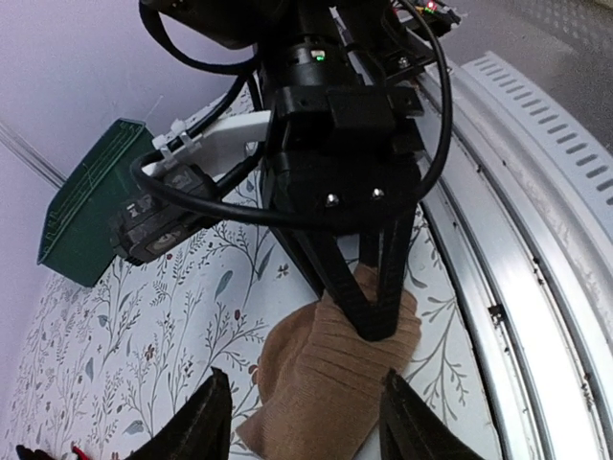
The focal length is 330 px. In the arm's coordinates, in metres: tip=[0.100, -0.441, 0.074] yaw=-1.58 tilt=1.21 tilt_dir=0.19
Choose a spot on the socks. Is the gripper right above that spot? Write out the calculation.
Socks: at (326, 382)
Spot straight below the gripper: (344, 404)
Offset right in the picture ≈ -0.005 m
Offset up in the picture ≈ 0.009 m
Picture right, in the arm's axes = (cos(yaw), sin(yaw)) = (cos(-1.58), sin(-1.58)) = (-0.009, -1.000)
Picture up, in the arm's axes = (-sin(yaw), cos(yaw)) = (1.000, -0.009)
Move = offset right × picture right + offset up × picture up = -0.005 × (-0.009, -1.000) + 0.009 × (1.000, -0.009) = (0.009, 0.005) m
New position = tip + move = (0.100, -0.441) + (0.009, 0.005) = (0.109, -0.436) m
Length of the move = √(0.009² + 0.005²) = 0.010 m
Lined up (within 0.02 m)? 0.010 < 0.02, so yes
